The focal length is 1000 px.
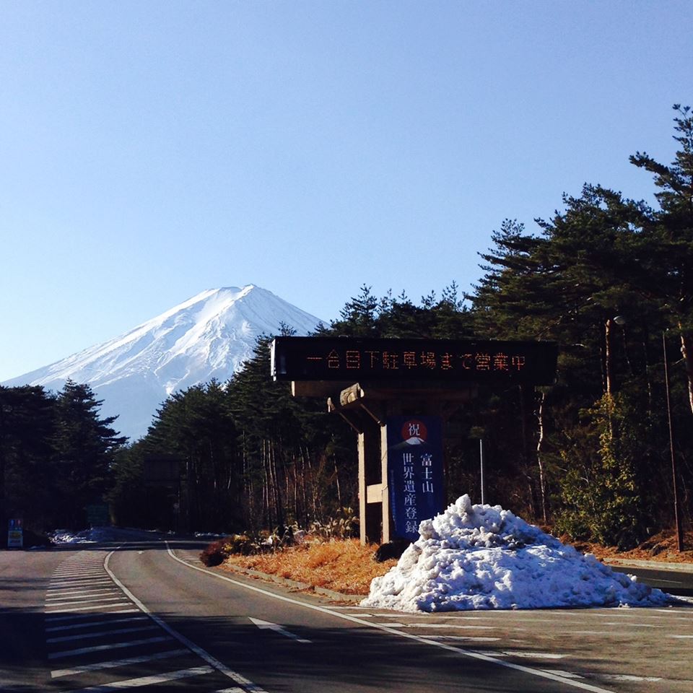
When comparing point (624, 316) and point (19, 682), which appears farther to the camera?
point (624, 316)

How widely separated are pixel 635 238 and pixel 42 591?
22.2 meters

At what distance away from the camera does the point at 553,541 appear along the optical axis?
66.8ft

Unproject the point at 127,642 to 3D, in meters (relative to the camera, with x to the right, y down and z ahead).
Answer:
(-3.12, 4.21, 14.25)

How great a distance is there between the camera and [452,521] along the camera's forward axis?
67.5 ft

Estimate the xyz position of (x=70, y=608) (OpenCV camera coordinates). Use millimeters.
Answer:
(-5858, 5552, 21219)

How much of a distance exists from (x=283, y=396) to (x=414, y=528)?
48910 mm

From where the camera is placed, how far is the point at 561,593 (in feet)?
60.0

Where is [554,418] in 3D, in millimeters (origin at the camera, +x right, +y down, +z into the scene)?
(10725, 3712, 51688)

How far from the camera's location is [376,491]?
2708 centimetres

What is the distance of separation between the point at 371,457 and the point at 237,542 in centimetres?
1521

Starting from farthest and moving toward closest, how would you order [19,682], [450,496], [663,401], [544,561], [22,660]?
[450,496]
[663,401]
[544,561]
[22,660]
[19,682]

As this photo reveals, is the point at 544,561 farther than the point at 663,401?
No

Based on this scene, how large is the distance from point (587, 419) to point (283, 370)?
27.8 meters

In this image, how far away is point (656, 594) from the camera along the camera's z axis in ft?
62.1

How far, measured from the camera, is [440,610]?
58.6ft

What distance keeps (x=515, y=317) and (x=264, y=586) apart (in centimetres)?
2165

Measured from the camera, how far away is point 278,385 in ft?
250

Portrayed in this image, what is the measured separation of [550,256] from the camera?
131ft

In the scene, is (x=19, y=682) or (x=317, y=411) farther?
(x=317, y=411)

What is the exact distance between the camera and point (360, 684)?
1014 cm

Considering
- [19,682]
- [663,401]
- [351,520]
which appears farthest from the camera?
[663,401]

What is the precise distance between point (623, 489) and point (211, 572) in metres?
15.9
